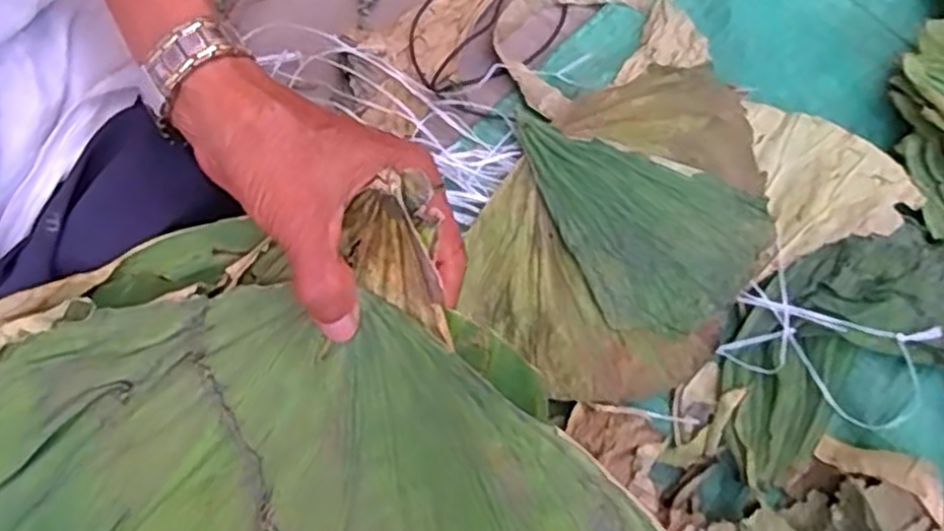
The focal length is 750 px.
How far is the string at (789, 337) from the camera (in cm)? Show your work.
Endpoints: (720, 345), (912, 415)
Actual size ≈ 17.5 cm
Size in pixels = √((912 - 720)² + (415 - 345)²) = 204 px
Depth = focal length · actual size / size in pixels = 750 · 17.5 / 204 = 64.3 cm
